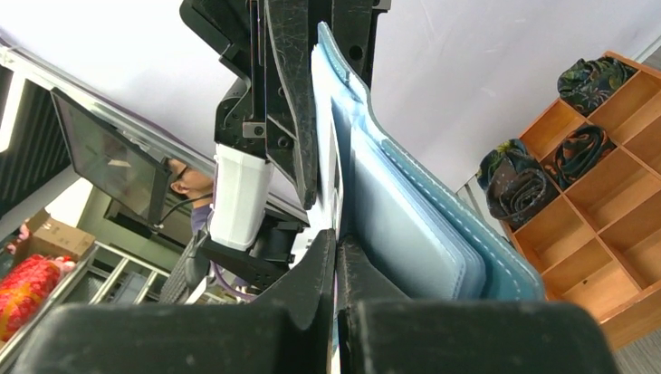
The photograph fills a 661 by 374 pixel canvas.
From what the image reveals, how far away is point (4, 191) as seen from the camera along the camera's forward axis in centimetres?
372.7

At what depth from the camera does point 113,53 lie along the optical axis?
0.671 m

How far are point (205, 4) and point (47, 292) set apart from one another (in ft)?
13.664

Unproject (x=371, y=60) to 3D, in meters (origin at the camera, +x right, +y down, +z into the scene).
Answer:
(0.025, -0.077, 0.239)

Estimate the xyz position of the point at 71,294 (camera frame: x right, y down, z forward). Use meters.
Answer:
(-2.485, 1.038, 3.800)

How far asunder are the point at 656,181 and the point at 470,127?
1.055ft

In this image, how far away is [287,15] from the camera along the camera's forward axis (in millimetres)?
195

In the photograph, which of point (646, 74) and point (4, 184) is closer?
point (646, 74)

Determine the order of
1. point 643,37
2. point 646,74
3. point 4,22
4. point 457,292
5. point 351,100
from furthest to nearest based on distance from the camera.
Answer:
point 4,22 > point 643,37 > point 646,74 > point 351,100 > point 457,292

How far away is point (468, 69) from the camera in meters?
0.658

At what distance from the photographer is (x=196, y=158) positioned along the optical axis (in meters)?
0.752

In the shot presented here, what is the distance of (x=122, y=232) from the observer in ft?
13.762

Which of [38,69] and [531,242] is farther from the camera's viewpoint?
[38,69]

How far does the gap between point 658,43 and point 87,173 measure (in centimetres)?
100.3

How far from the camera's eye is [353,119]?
5.17 inches

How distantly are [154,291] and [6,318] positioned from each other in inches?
47.20

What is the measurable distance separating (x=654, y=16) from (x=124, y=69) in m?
0.872

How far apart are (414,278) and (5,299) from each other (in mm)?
4235

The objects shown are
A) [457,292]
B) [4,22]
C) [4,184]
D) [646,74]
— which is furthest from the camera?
[4,184]

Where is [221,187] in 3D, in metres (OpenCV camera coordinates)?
(-0.119, 0.000, 0.432)

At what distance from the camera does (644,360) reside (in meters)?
0.356

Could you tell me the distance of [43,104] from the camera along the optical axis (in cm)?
362.6

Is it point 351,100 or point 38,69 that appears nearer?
point 351,100
